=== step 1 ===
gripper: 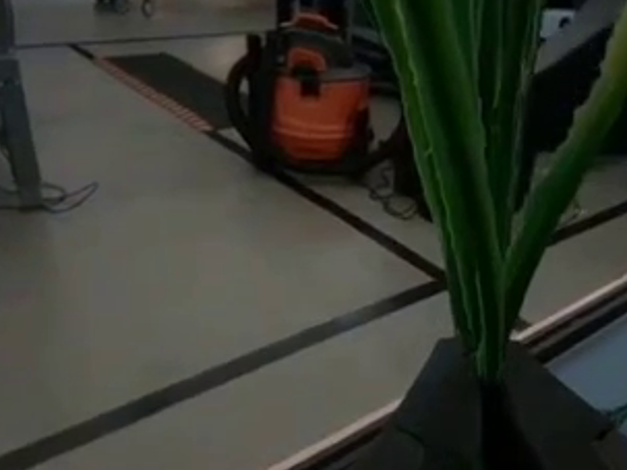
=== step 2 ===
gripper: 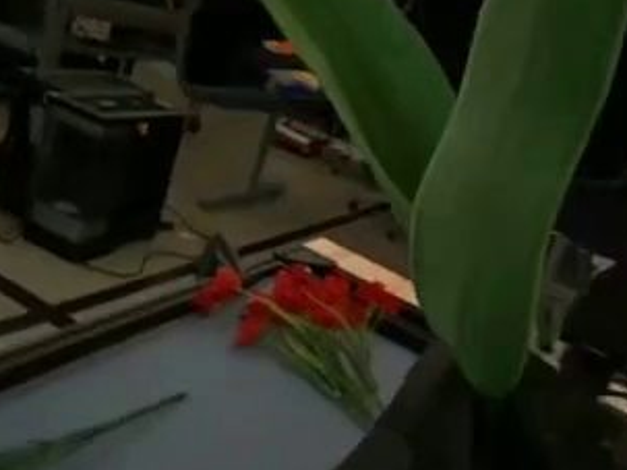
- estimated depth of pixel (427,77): 0.09m.
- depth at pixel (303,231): 3.40m.
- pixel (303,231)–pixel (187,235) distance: 0.65m.
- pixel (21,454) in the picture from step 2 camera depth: 0.42m.
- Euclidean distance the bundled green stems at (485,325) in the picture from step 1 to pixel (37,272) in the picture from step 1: 2.37m.
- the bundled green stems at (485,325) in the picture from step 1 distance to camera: 0.09m.
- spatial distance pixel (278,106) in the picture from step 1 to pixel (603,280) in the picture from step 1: 1.55m.
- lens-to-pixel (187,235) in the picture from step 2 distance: 2.96m.
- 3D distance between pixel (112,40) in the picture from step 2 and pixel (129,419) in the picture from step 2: 3.78m.
